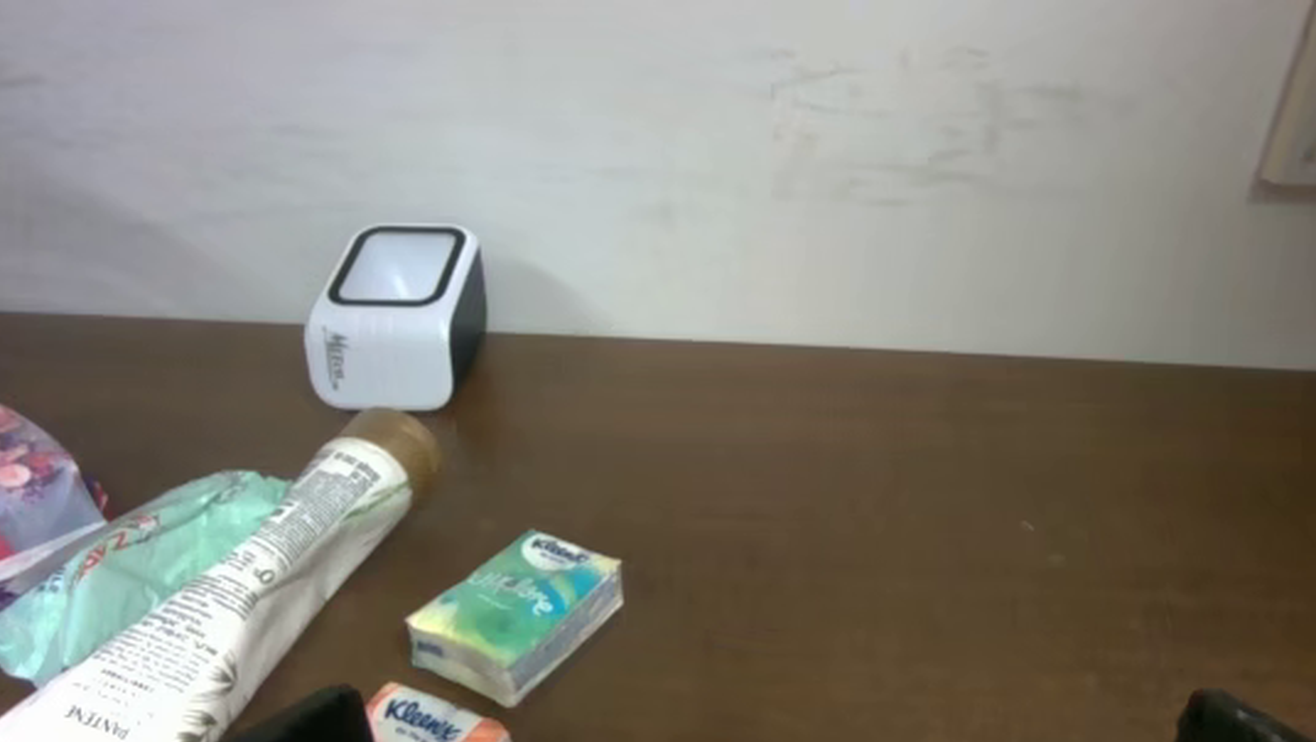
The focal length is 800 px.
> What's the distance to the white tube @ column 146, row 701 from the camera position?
I'd estimate 10.4 in.
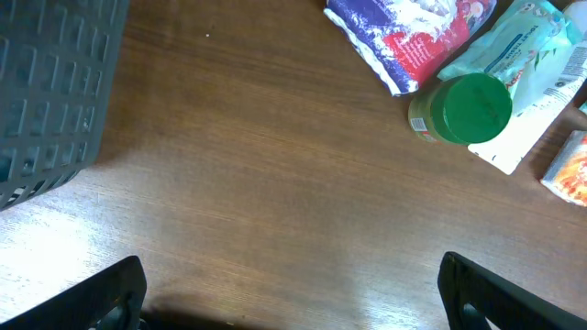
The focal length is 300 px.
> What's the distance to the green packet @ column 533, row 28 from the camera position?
I'd estimate 12.0 in.
